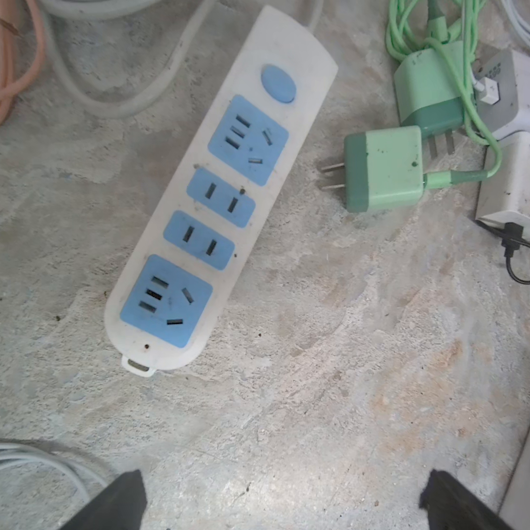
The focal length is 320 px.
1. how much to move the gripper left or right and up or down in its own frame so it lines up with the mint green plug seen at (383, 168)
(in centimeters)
The gripper should go 5.6 centimeters to the right and 6.8 centimeters up.
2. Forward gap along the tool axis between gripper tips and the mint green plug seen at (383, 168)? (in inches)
5.5 inches ahead.
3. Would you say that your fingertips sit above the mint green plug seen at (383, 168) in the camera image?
No.
